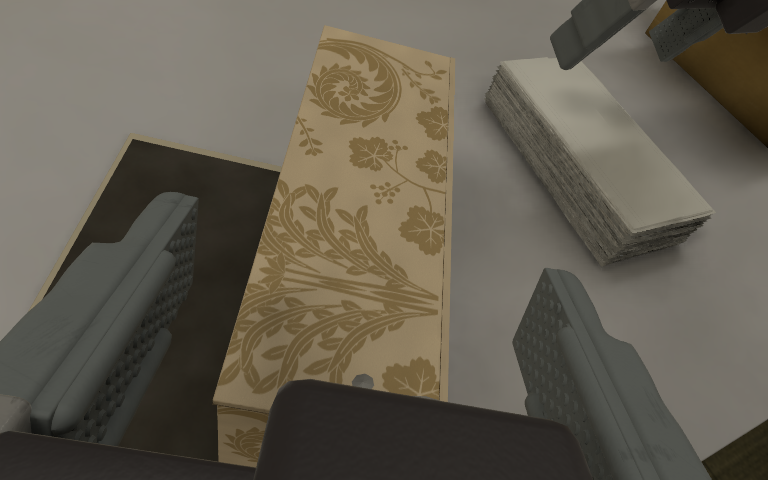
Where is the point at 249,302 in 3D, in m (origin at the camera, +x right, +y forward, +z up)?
(-0.050, 0.207, -0.023)

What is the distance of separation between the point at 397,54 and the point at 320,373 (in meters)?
0.203

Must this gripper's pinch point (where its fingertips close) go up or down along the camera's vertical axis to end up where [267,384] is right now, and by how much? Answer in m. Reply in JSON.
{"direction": "down", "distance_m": 0.039}

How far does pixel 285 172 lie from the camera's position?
9.84 inches

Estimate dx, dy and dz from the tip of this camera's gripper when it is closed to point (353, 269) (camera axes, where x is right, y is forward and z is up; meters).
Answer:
(-0.008, 0.069, -0.002)

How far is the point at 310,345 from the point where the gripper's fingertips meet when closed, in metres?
0.057

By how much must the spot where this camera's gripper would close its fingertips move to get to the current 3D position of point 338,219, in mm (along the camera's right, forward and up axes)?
(-15, 83, 19)

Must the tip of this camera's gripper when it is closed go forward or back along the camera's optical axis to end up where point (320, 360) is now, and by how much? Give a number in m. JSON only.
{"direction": "forward", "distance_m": 0.042}

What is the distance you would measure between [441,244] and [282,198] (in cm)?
7.2

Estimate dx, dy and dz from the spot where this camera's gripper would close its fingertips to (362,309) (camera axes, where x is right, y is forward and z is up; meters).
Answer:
(-0.004, 0.058, -0.017)

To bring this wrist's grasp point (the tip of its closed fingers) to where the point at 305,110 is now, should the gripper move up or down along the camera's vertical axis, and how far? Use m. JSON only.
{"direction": "up", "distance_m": 0.074}

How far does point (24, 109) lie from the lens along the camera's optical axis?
15.79 inches

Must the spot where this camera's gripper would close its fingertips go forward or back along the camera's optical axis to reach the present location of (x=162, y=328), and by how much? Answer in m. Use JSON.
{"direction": "back", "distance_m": 0.025}

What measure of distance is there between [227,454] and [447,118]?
7.73 inches

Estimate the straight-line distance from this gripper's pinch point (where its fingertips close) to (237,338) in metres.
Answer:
0.066

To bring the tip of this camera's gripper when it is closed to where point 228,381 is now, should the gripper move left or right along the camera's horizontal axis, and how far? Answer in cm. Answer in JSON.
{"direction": "left", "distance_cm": 4.7}

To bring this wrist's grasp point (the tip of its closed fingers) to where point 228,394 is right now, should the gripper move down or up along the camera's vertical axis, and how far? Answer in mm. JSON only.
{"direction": "down", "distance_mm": 41}

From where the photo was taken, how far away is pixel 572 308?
0.140 m

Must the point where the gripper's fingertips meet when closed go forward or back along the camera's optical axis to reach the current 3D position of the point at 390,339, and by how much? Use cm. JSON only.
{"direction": "forward", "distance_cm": 5.3}

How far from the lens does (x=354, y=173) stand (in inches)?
10.20
